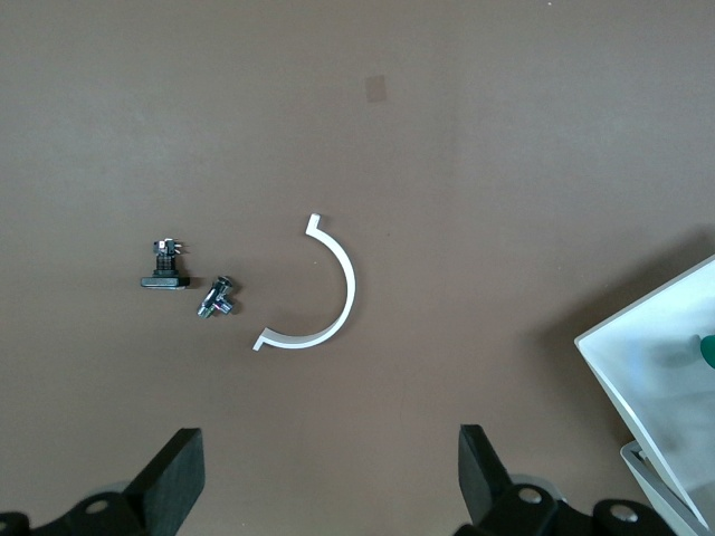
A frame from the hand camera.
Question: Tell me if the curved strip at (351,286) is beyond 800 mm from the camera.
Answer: No.

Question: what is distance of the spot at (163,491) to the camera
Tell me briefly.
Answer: About 120 mm.

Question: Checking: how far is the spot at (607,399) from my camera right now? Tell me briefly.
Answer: Roughly 568 mm from the viewpoint.

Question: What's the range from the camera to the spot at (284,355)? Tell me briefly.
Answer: Roughly 589 mm from the viewpoint.

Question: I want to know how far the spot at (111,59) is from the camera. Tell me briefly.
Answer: 532 mm or so.

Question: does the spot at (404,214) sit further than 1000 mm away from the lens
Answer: No.

